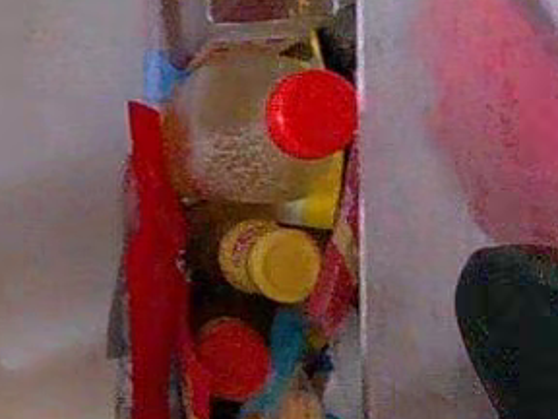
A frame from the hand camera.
What distance separates the spot at [539, 272] from the camera (centimeters)? Answer: about 9.5 centimeters
what is distance between the spot at [92, 78] and the spot at [119, 59]
Answer in centimeters. Answer: about 2.8 centimeters
Figure out the depth difference between the spot at [119, 59] and the closer spot at [500, 400]
Answer in centimeters. Answer: about 54.2 centimeters
